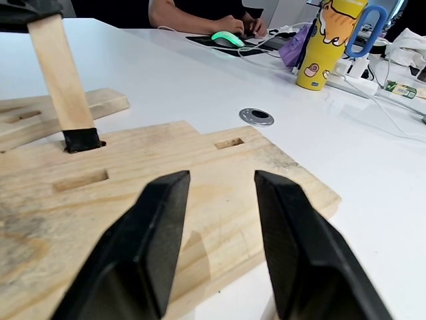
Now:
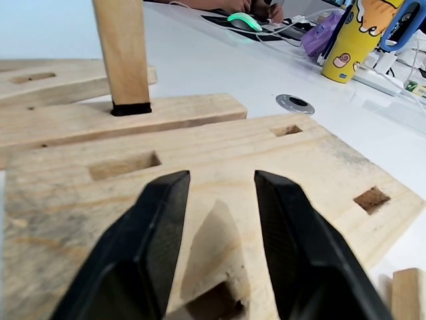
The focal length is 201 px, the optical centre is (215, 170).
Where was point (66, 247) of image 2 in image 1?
[28, 238]
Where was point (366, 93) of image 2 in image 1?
[338, 98]
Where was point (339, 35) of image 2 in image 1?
[307, 47]
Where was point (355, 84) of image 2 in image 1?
[330, 90]
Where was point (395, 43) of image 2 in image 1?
[361, 49]
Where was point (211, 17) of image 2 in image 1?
[196, 37]
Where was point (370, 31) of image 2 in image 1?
[333, 42]
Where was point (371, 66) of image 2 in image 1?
[342, 72]
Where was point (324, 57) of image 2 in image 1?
[298, 68]
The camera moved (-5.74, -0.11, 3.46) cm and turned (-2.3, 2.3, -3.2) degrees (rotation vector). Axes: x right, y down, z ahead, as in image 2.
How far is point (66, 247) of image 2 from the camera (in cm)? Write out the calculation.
In image 1: (28, 238)
Lens distortion: small
Without the rotation = (28, 238) rotated by (2.3, -2.3, 3.2) degrees = (11, 221)
Parallax in x = 11 - 66 = -55 px
Pixels from centre = 11 - 215 = -204 px
Depth = (focal length * move right - pixels from centre * move ahead) / parallax = (201 * (-5.74) - (-204) * 3.46) / (-55) = (-1153.74 - (-705.84)) / (-55) = -447.9 / (-55) = 8.1 cm
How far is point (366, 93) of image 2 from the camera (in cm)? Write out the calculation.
In image 1: (338, 98)
Lens distortion: small
Without the rotation = (338, 98) rotated by (2.3, -2.3, 3.2) degrees = (333, 97)
Parallax in x = 333 - 366 = -33 px
Pixels from centre = 333 - 215 = 118 px
Depth = (focal length * move right - pixels from centre * move ahead) / parallax = (201 * (-5.74) - 118 * 3.46) / (-33) = (-1153.74 - 408.28) / (-33) = -1562.02 / (-33) = 47.3 cm
